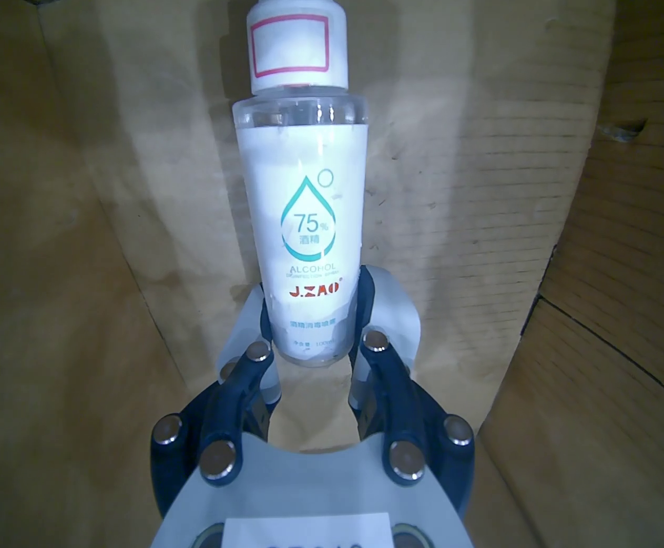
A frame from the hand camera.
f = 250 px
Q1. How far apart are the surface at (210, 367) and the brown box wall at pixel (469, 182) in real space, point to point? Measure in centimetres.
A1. approximately 18.9 cm

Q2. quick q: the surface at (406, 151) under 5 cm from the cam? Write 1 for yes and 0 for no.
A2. 0

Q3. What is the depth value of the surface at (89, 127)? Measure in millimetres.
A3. approximately 98 mm

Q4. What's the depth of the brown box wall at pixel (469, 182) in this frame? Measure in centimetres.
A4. approximately 12.3 cm

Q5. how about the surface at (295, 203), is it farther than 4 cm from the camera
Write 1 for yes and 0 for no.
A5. 1

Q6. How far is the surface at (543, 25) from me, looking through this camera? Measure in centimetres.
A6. approximately 9.3 cm

